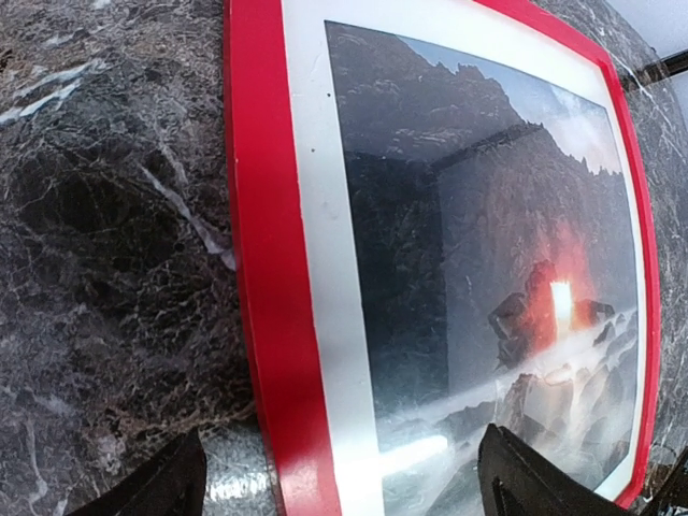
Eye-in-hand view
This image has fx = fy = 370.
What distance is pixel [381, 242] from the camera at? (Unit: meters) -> 0.143 m
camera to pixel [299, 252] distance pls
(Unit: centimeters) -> 12.9 cm
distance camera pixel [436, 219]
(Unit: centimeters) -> 15.5 cm
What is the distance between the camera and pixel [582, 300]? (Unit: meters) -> 0.197 m
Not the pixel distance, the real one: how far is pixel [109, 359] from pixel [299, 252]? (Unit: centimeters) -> 7.8 cm
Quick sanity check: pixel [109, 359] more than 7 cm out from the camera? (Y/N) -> Y
